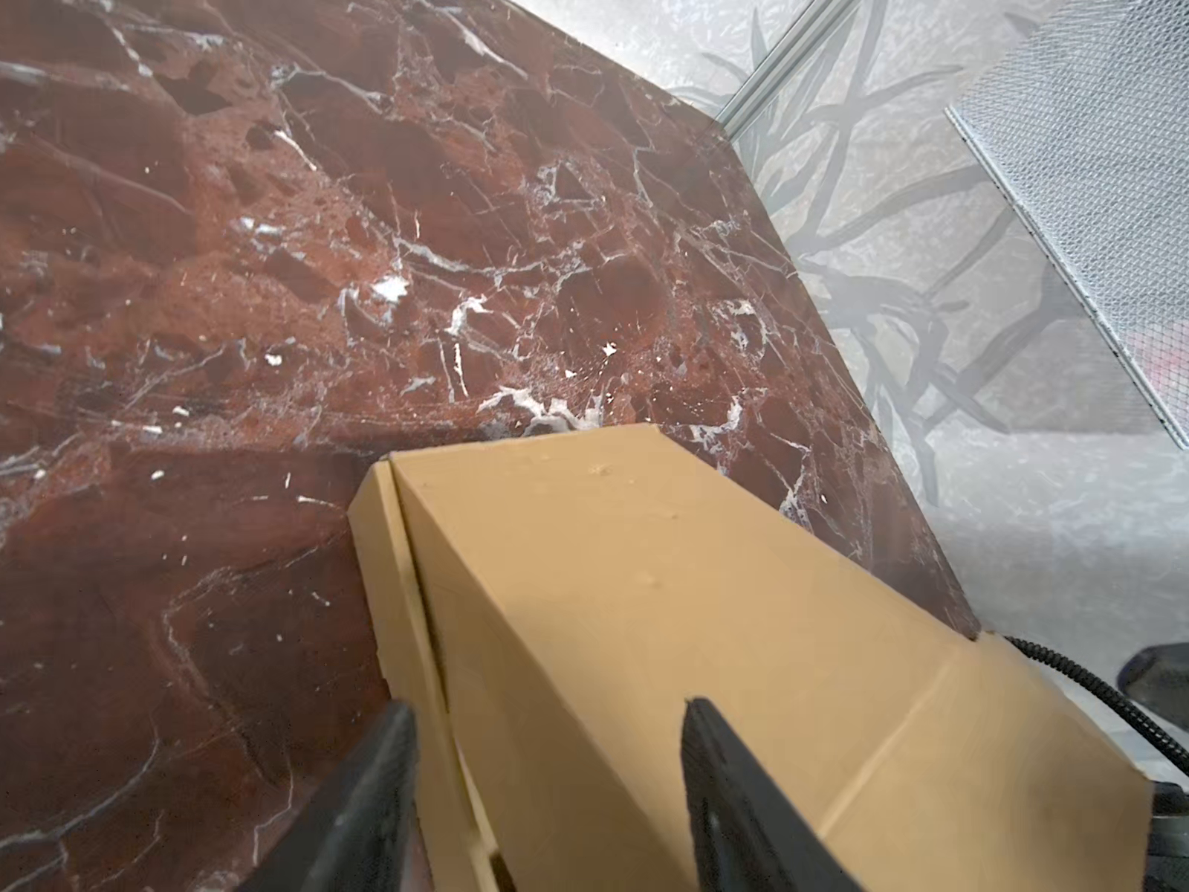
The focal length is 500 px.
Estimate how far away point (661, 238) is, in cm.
47.9
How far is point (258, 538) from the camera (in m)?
0.192
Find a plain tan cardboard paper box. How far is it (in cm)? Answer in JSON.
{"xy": [585, 583], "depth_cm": 15.1}
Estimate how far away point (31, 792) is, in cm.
13.7
